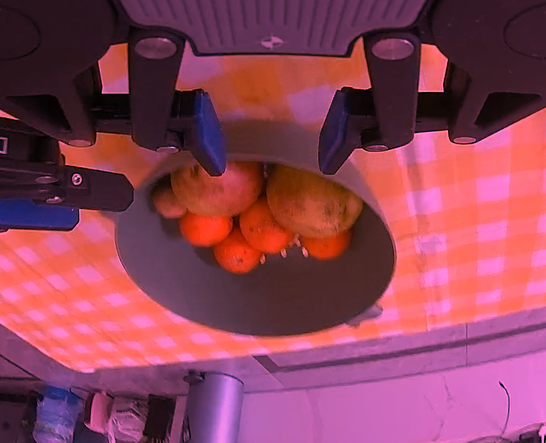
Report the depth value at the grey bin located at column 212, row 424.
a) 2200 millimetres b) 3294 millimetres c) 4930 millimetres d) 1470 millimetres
d
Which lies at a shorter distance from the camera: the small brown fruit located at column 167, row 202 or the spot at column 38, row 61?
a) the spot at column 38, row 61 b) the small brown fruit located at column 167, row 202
a
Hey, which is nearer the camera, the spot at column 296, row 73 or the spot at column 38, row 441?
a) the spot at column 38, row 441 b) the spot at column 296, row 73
b
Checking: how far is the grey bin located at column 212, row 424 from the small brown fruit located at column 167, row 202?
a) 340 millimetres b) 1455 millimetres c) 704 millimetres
b
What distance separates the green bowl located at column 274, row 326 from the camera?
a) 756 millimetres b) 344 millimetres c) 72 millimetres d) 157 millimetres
b
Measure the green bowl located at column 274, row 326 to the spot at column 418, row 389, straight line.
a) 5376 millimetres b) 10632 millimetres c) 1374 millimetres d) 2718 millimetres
c
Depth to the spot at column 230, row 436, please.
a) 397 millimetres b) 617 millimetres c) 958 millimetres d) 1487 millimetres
d
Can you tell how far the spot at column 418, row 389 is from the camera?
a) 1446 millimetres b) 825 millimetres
a
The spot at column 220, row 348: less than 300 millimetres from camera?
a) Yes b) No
b
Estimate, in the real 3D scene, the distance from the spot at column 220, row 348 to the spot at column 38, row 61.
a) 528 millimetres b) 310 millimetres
a
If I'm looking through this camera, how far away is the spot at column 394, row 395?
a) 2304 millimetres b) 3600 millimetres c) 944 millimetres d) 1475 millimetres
d
